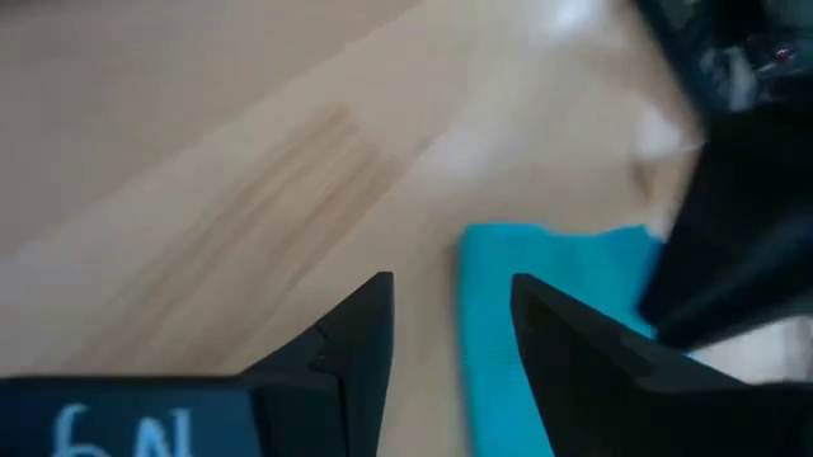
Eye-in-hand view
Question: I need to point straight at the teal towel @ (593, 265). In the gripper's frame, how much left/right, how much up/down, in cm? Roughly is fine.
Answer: 8 centimetres to the right; 3 centimetres down

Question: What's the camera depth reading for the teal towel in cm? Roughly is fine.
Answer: 19 centimetres

